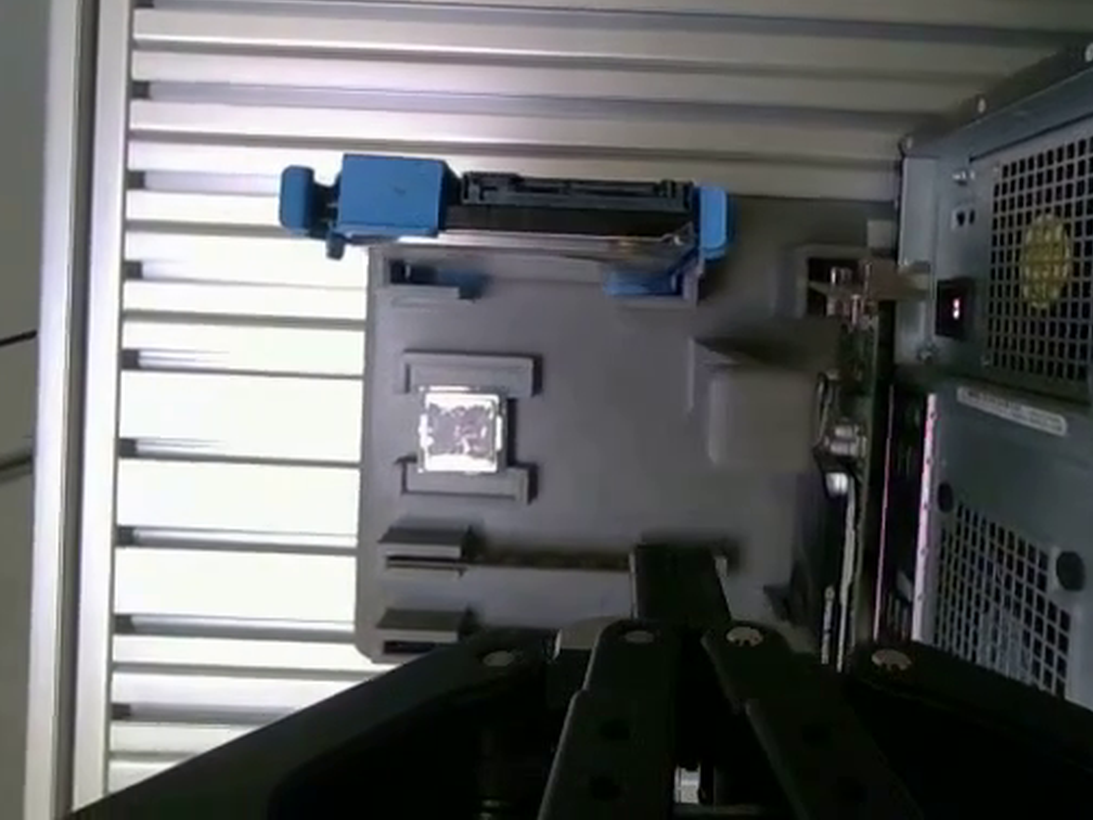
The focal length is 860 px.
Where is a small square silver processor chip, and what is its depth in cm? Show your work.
Pixel: (460, 424)
Edges: (419, 431), (504, 431)
Apparent span = 504 - 419 = 85 px
Actual span ≈ 3.5 cm
Distance from the camera = focal length × actual span / apparent span = 860 × 3.5 / 85 = 35.4 cm
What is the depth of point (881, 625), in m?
0.36
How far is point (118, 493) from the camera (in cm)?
37.7
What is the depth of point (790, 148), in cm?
37.8
